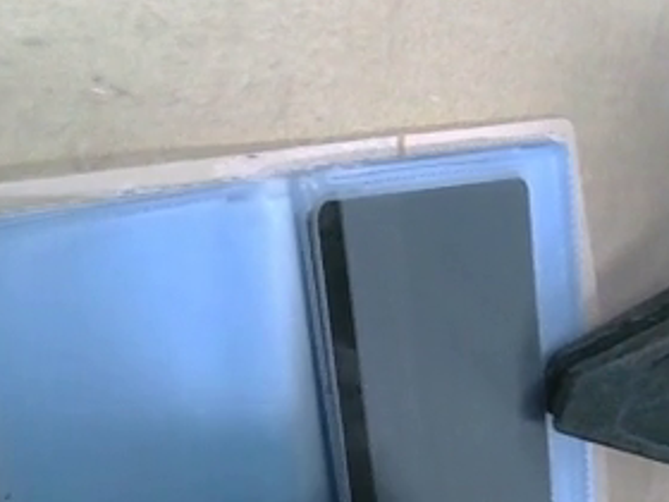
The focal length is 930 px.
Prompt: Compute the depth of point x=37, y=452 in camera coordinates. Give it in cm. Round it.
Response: Approximately 12 centimeters.

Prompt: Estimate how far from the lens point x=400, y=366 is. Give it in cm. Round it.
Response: Approximately 16 centimeters.

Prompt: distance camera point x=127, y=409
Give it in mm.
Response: Approximately 127 millimeters.

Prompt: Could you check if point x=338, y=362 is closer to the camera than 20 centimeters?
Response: Yes.

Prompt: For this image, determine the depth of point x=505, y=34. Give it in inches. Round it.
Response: Approximately 8 inches.

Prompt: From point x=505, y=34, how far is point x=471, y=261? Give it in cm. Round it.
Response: Approximately 5 centimeters.

